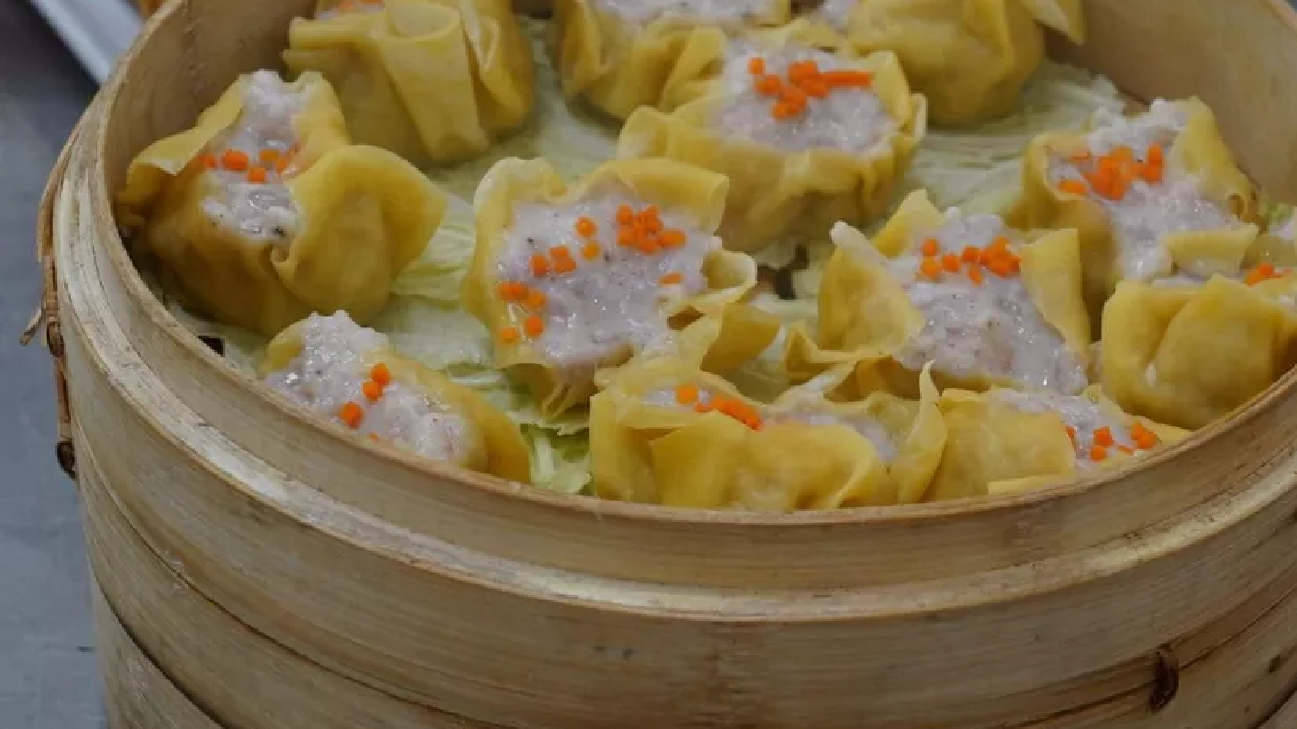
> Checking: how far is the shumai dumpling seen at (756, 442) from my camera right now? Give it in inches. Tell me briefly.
From the viewpoint of this photo, the shumai dumpling seen at (756, 442) is 17.1 in away.
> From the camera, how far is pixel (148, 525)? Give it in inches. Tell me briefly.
The distance from the camera to pixel (148, 525) is 16.6 in.
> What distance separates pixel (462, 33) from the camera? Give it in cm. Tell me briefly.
Pixel (462, 33) is at a depth of 53.2 cm.
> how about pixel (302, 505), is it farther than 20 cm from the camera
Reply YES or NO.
YES
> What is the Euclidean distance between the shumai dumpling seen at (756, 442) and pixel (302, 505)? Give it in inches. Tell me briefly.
Measured point to point, the shumai dumpling seen at (756, 442) and pixel (302, 505) are 3.1 in apart.
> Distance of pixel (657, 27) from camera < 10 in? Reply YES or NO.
NO
